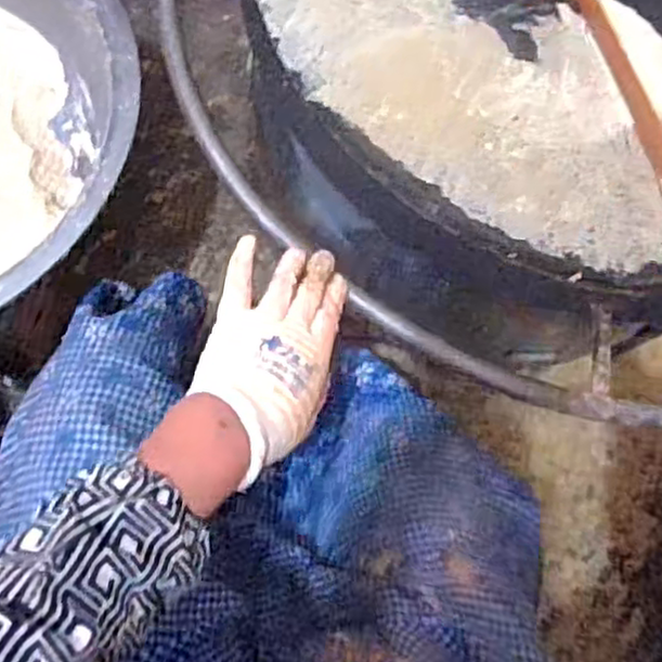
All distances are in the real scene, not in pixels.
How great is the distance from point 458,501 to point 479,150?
27.4 cm

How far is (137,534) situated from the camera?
0.408 m

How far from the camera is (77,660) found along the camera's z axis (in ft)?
1.211

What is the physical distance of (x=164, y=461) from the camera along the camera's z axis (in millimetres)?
437

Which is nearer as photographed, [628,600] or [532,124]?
[532,124]

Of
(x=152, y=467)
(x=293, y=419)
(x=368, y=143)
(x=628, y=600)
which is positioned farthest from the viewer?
(x=628, y=600)

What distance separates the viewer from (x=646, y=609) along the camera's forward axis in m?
1.086

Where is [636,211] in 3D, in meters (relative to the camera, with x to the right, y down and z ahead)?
(0.244, -0.100, 0.610)

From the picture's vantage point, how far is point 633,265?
60.0 centimetres

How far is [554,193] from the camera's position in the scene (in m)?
0.601

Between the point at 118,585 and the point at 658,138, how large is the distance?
1.672 ft

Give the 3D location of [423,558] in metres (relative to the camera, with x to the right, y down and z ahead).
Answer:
(0.065, 0.158, 0.595)

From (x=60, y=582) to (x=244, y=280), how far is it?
231mm

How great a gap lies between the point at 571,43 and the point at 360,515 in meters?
0.438

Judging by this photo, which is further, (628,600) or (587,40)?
(628,600)

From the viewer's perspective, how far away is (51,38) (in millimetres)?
837

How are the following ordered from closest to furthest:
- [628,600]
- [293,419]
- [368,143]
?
[293,419]
[368,143]
[628,600]

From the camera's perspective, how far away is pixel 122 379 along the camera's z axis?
1.843 feet

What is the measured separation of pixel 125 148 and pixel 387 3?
0.941ft

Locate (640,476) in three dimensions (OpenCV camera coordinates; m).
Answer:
(0.435, 0.190, 1.151)

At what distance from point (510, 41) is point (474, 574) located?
42.7cm

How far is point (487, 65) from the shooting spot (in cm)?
62.3

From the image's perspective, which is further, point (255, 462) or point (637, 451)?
point (637, 451)
